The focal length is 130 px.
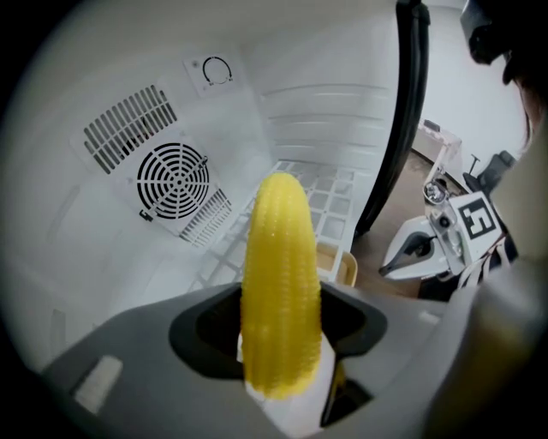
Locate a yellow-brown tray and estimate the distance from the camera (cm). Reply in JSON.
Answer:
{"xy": [348, 270], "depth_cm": 22.6}

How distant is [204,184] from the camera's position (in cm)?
14.8

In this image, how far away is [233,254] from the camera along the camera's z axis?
0.15 m

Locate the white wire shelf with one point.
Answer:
(330, 201)

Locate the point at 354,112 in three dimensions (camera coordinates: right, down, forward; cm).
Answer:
(10.3, -13.9, 12.5)

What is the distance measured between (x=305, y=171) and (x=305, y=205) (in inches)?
5.79

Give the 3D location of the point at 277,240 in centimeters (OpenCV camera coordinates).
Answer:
(0.1, 1.3, 7.5)

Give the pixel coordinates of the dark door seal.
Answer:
[401,112]

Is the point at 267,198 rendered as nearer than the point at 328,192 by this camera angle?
Yes

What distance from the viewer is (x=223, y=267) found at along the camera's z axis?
0.15 m

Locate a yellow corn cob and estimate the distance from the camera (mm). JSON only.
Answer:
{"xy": [280, 282], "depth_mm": 66}

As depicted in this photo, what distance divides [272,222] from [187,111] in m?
0.16

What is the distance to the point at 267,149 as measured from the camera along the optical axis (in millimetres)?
238

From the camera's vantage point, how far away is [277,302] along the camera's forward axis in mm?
62

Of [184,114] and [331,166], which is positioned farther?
[331,166]

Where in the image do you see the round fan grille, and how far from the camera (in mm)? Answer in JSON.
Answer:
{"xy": [174, 180], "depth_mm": 113}

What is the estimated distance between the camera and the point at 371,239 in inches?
12.96

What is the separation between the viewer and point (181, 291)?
0.16 metres

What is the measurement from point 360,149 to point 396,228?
1.101 feet

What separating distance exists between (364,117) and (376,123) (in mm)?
18

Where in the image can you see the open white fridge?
(128, 87)

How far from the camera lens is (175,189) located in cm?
11.7

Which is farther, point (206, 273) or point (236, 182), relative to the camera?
point (236, 182)
